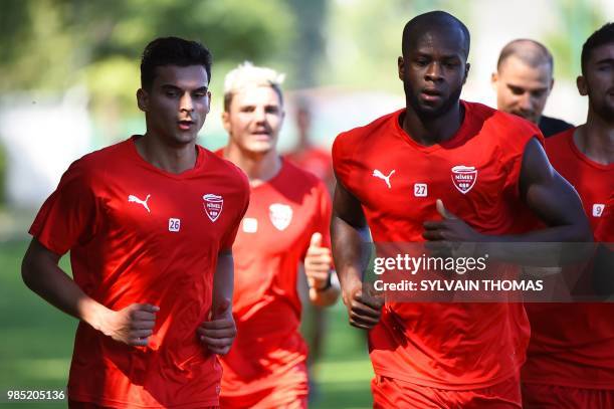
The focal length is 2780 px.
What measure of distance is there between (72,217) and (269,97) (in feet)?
16.8

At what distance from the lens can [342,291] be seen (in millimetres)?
13102

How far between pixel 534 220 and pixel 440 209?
685 millimetres

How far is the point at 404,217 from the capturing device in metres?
12.8

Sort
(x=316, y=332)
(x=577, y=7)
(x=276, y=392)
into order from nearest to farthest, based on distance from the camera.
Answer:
(x=276, y=392) < (x=316, y=332) < (x=577, y=7)

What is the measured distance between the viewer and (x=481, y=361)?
1273 cm

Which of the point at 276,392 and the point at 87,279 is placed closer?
the point at 87,279

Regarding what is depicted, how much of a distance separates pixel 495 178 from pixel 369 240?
125cm

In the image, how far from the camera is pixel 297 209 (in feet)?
55.5

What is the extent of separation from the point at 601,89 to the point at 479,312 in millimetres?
1876

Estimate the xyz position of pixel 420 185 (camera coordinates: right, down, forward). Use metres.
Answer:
(0.52, -0.09, 12.69)

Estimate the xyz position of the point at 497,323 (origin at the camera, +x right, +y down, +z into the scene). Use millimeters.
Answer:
(884, 549, 12875)

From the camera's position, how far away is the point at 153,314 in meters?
12.1

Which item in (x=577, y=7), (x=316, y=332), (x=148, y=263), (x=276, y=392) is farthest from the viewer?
(x=577, y=7)

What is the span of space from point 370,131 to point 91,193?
1463 millimetres

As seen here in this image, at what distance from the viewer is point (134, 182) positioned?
12.7 metres

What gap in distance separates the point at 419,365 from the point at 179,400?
112 cm

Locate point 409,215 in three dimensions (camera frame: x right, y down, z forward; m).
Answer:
(0.47, 0.05, 12.71)

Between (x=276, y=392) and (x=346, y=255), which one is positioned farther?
(x=276, y=392)

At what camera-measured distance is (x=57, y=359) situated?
3195 cm

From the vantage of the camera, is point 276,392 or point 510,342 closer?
point 510,342

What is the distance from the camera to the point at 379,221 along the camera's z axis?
13.0 meters

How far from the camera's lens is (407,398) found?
12758mm
